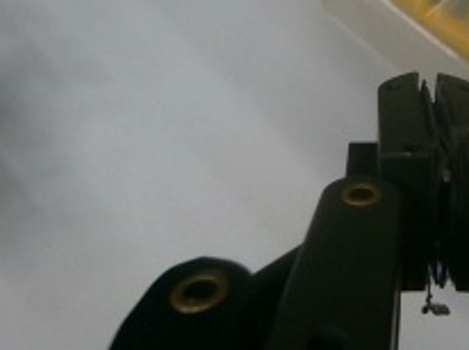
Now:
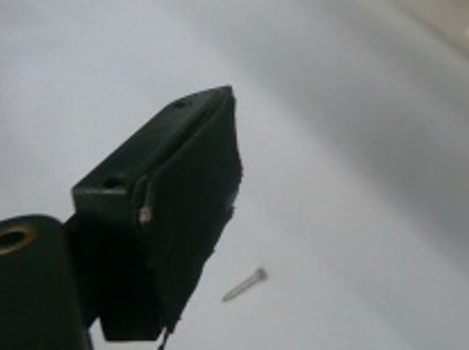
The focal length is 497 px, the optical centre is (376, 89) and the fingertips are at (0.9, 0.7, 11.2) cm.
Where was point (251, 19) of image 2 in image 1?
[292, 86]
